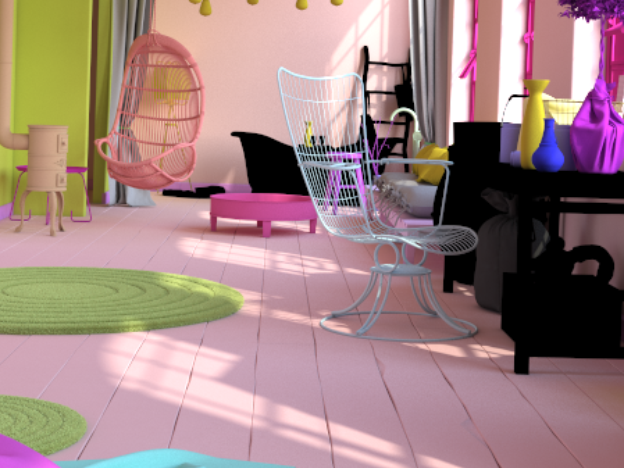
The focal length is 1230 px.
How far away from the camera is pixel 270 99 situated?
14063mm

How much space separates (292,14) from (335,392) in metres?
9.86

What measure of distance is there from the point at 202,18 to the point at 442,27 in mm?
3156

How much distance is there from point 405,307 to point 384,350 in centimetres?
118

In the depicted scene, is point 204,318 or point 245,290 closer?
point 204,318

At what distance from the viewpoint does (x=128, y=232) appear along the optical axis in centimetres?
975

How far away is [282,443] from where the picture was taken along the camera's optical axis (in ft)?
12.8

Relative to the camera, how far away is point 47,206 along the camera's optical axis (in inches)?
397

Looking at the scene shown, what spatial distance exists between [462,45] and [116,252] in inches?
187

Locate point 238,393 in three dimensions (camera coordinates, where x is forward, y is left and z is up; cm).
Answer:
(454, 27, -58)

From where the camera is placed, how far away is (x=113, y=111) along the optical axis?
39.4 ft

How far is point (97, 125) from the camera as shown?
39.9 ft

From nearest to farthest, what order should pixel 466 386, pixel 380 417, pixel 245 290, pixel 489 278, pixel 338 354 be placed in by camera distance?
pixel 380 417, pixel 466 386, pixel 338 354, pixel 489 278, pixel 245 290

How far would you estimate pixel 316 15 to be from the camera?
550 inches

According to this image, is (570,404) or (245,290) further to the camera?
(245,290)

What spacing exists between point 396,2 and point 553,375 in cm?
954

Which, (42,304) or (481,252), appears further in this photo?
(481,252)

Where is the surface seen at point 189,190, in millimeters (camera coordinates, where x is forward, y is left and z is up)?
(13783, 1363, 486)

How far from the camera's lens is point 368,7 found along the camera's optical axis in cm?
1399

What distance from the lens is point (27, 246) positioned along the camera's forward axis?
8658 mm

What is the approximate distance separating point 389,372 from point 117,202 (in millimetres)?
7580

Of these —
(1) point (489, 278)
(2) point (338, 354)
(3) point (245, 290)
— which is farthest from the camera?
(3) point (245, 290)

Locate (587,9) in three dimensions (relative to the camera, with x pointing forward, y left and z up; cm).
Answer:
(507, -115, 94)
